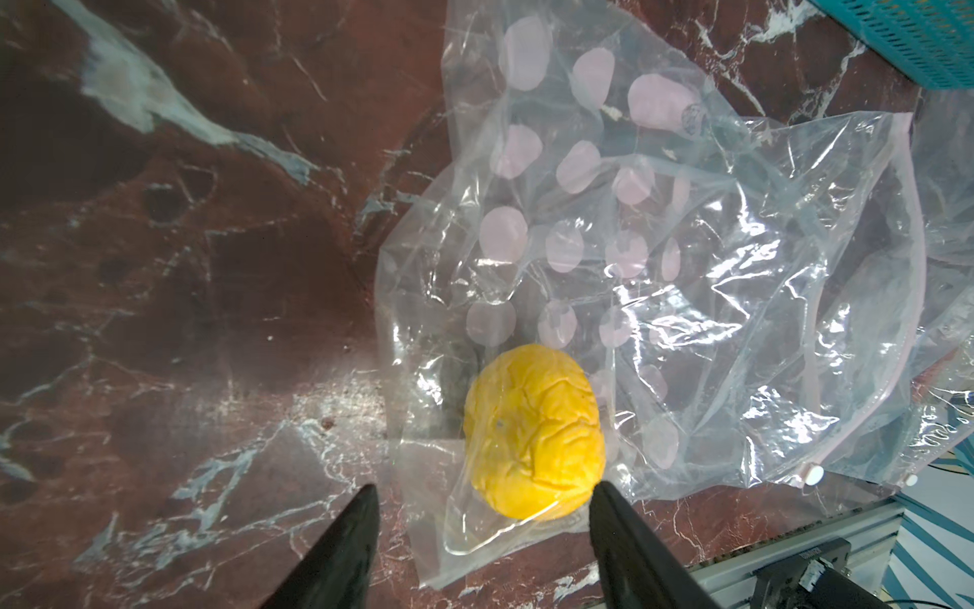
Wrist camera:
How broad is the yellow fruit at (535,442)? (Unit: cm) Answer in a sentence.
The estimated width of the yellow fruit at (535,442) is 5.8 centimeters.
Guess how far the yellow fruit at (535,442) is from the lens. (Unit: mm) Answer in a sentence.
In camera coordinates, the yellow fruit at (535,442) has a depth of 134 millimeters.
